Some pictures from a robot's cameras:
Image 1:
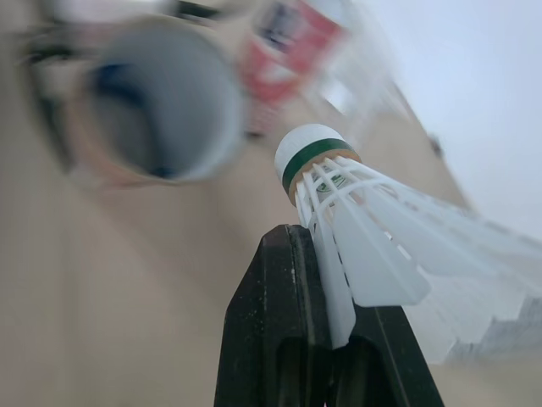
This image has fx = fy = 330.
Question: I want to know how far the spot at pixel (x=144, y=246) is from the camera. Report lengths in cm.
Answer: Roughly 23.5 cm

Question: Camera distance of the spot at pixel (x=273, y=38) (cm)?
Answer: Roughly 27.7 cm

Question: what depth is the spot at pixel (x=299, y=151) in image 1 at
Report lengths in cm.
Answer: Roughly 10.3 cm

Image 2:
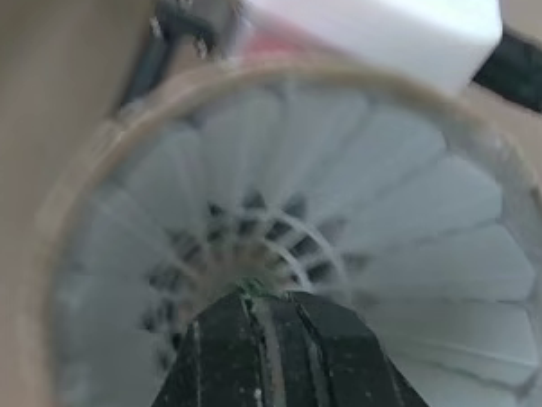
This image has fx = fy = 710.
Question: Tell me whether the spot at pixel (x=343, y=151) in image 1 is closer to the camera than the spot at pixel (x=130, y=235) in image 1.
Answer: Yes

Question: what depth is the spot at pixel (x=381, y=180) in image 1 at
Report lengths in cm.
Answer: Roughly 8.1 cm

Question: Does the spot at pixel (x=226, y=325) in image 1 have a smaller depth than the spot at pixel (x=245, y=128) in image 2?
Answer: Yes

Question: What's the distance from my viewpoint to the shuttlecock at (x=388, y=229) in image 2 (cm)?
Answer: Roughly 11.2 cm

